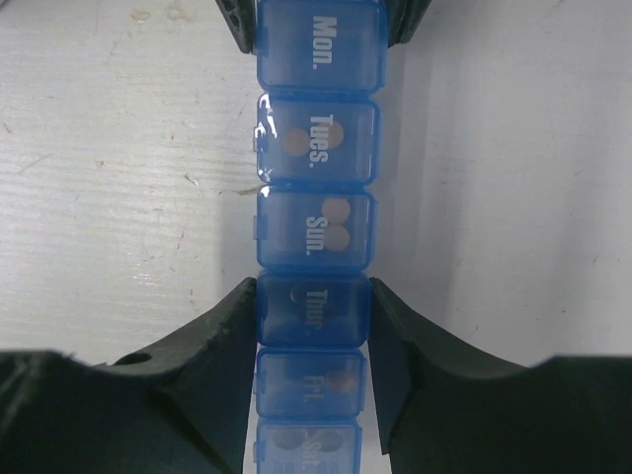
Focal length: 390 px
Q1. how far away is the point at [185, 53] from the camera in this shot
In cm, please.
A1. 13.7 cm

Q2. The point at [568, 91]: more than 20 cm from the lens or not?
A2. no

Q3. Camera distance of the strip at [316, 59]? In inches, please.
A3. 4.5 in

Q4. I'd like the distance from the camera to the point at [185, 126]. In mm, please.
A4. 142 mm

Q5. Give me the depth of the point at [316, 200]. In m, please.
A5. 0.124 m

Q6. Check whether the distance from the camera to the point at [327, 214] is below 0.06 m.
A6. no

